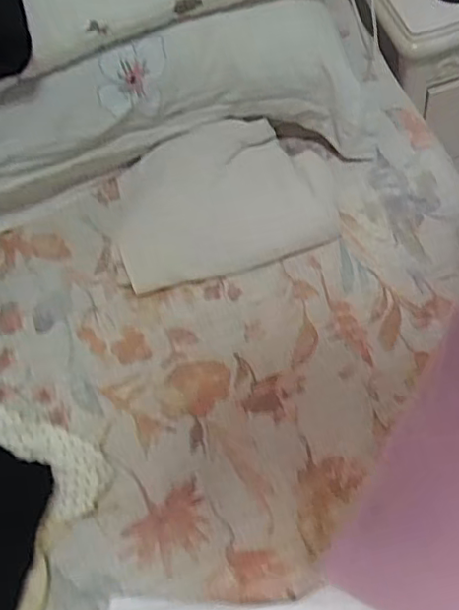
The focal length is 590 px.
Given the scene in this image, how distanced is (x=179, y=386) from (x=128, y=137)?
0.936 ft

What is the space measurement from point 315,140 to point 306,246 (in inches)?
6.32

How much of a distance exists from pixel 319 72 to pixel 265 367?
336 mm

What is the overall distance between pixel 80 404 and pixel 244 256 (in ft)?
0.784

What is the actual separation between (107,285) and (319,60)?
34.4cm

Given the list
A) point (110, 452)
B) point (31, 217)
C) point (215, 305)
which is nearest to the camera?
point (110, 452)

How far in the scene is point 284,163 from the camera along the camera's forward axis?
0.744 metres

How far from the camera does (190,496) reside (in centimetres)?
57.6

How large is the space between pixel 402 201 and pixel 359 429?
301mm

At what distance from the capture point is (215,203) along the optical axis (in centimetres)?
72.3

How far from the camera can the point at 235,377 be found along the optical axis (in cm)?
63.4

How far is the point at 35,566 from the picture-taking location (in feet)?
1.750

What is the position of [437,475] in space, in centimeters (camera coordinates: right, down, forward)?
(14.3, 11.8, 37.9)

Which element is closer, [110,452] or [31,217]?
[110,452]

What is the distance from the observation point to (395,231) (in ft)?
2.293

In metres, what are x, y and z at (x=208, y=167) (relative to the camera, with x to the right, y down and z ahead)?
(-0.018, -0.156, 0.738)

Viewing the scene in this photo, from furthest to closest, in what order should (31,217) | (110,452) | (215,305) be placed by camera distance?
(31,217) > (215,305) > (110,452)

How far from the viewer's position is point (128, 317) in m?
0.691

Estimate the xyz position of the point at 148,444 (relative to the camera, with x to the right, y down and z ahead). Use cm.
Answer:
(-7.8, 14.3, 61.1)

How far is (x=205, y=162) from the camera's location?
2.419 ft

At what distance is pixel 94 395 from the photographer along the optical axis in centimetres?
65.2

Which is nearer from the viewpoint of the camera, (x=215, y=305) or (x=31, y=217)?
(x=215, y=305)
